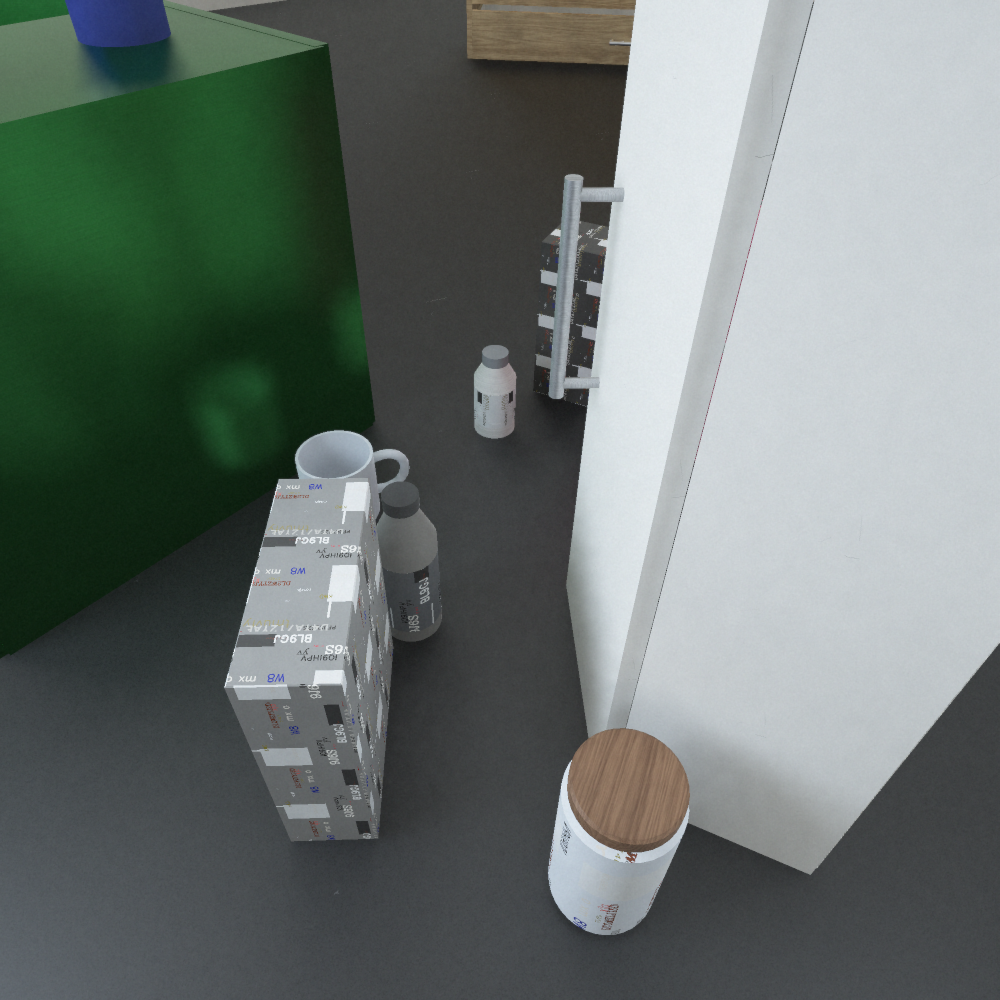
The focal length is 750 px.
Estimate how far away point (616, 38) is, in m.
2.013
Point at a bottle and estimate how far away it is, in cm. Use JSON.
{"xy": [409, 564], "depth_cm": 61.6}
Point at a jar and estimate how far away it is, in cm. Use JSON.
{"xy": [616, 829], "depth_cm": 41.6}
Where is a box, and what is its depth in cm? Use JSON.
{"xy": [317, 660], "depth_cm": 42.6}
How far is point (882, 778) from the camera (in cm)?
44.4
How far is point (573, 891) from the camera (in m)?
0.482
